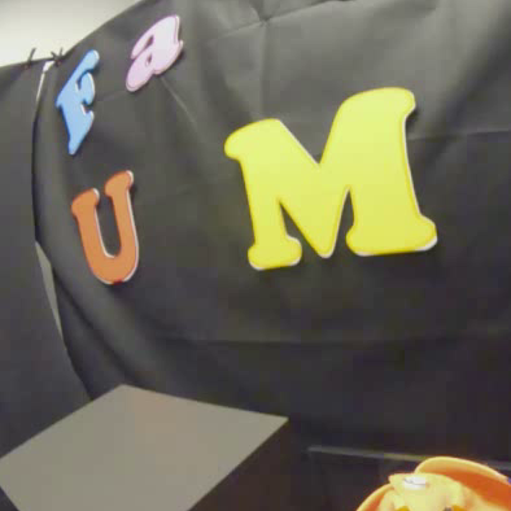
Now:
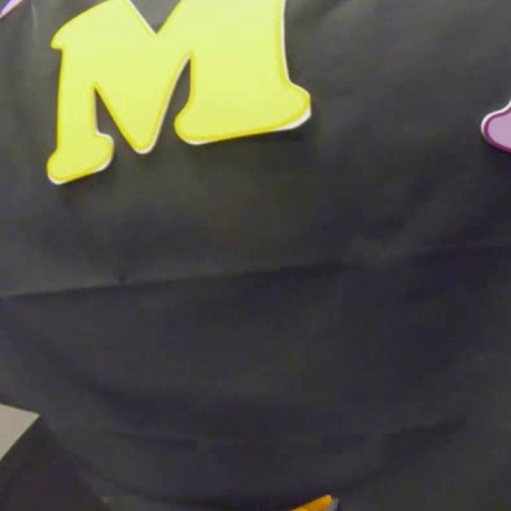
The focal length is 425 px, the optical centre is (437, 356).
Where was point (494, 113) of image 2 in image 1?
out of view
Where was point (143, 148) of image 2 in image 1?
[324, 253]
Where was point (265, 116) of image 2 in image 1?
[407, 239]
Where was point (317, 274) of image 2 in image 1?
[447, 341]
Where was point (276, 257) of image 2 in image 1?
[420, 329]
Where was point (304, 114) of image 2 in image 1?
[433, 239]
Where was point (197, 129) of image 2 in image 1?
[362, 244]
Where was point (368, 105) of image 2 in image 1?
[474, 230]
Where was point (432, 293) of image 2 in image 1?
out of view
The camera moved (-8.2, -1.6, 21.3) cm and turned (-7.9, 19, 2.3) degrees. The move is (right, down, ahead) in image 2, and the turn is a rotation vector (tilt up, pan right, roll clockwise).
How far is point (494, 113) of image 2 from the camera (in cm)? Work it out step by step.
Match in image 1: out of view, so can't triangulate
Depth ≈ 35.9 cm
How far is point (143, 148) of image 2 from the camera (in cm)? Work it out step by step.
Match in image 1: (324, 253)
Lens distortion: too large to triangulate
Depth ≈ 31.2 cm
